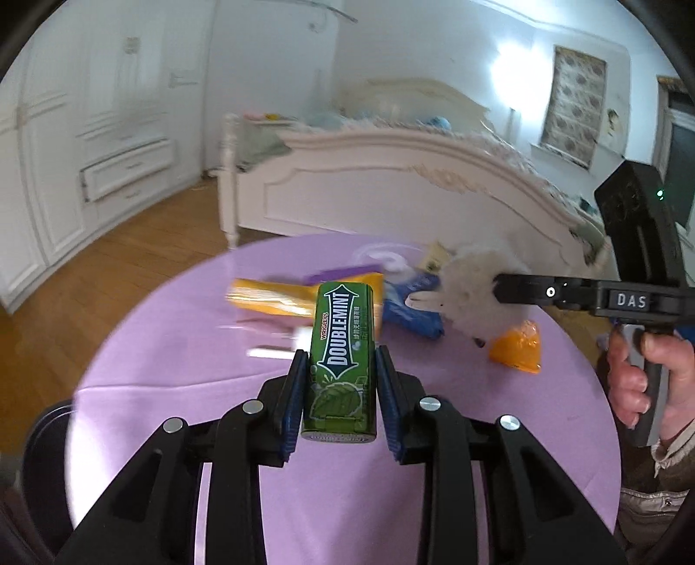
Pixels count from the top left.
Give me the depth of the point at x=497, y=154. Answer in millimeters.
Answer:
around 1522 mm
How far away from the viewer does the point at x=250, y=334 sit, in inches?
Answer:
around 8.7 in
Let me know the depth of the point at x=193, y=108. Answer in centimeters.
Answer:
around 174.9 cm
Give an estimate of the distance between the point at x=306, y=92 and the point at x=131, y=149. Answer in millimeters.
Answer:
around 1928 mm
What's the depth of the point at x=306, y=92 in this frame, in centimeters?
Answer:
around 234.3 cm
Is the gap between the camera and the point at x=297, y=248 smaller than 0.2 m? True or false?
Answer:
false
